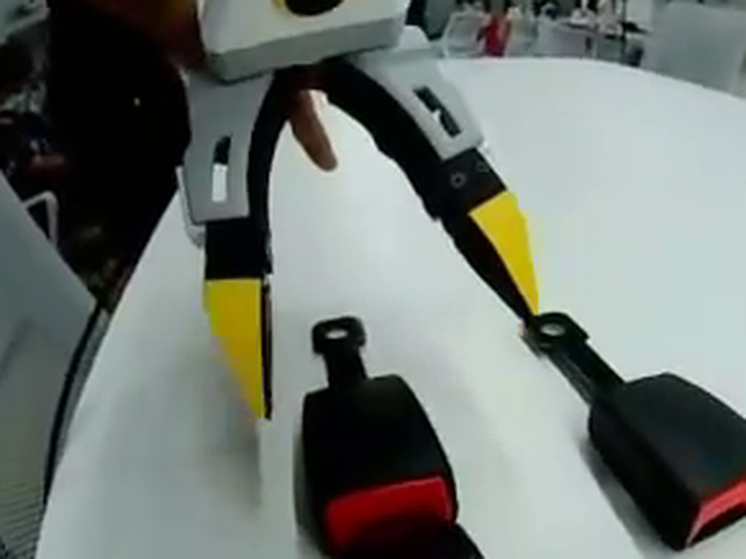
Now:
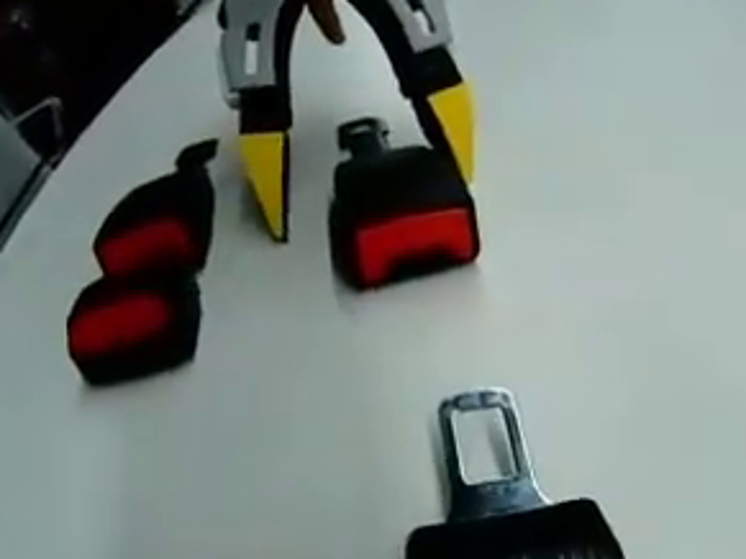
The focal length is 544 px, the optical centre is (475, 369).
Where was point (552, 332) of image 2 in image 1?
out of view
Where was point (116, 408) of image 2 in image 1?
out of view
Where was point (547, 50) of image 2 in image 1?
[659, 220]
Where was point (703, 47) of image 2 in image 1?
out of view
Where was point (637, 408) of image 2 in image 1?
out of view
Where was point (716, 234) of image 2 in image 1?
out of view
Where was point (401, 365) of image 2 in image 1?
out of view
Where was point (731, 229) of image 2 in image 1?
out of view
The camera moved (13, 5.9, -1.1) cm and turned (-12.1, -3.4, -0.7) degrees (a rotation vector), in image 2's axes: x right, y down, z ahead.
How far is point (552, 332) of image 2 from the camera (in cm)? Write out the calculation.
Same point in image 1: out of view, so can't triangulate
Depth ~ 19.0 cm
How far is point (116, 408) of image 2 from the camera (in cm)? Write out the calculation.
Same point in image 1: out of view, so can't triangulate
Depth ~ 17.2 cm
